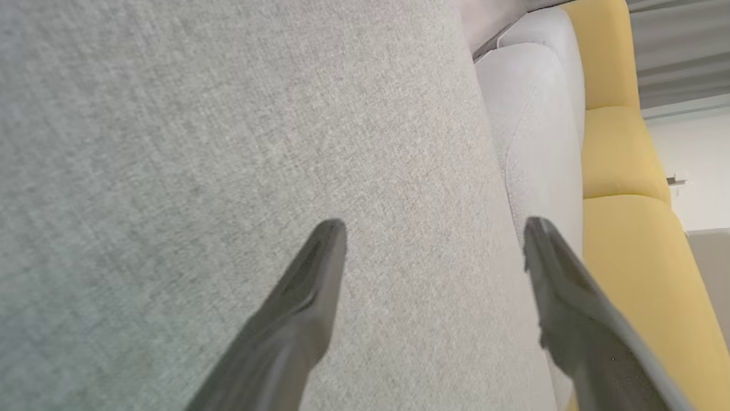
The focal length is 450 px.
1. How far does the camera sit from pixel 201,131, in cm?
Approximately 12.8 cm
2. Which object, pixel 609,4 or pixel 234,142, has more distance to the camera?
Pixel 609,4
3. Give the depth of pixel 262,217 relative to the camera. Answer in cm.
Approximately 14.1 cm
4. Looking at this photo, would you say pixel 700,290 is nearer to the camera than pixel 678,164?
Yes
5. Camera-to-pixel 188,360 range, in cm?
Approximately 12.0 cm
